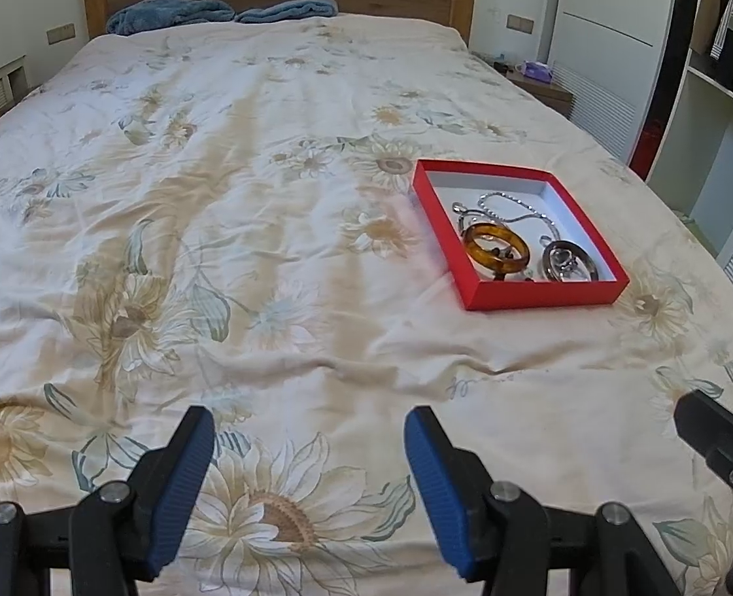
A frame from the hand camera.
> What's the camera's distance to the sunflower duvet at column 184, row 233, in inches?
15.3 inches.
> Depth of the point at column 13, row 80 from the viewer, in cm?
121.1 centimeters.
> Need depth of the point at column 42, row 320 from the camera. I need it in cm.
25.6 centimeters.
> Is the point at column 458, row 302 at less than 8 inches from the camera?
Nope.
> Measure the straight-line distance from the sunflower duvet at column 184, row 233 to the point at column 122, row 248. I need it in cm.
7.0 centimeters.
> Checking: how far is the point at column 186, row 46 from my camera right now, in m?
1.042 meters.
